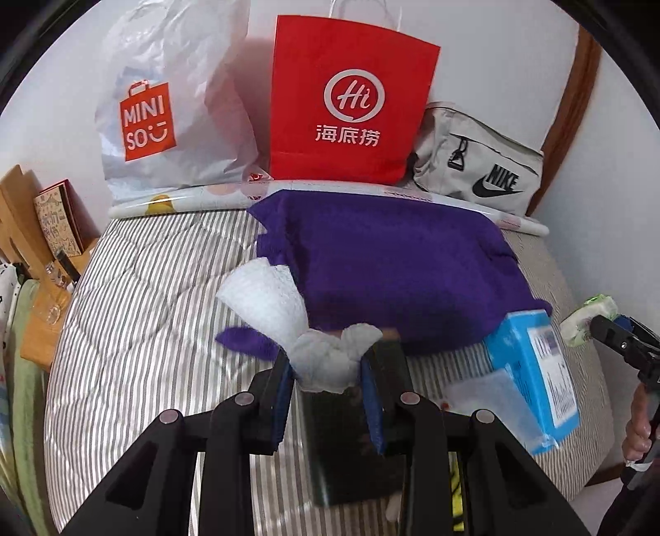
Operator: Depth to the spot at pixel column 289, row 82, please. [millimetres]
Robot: around 254 millimetres
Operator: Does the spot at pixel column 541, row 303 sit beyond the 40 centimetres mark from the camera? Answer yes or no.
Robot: no
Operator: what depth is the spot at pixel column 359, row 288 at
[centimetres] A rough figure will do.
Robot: around 28 centimetres
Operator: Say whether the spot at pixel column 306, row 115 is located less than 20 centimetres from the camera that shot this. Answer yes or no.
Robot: no
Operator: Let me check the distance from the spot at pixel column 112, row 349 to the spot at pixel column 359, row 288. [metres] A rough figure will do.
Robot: around 0.28 metres
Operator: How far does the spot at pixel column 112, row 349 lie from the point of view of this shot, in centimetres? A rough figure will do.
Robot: around 19 centimetres
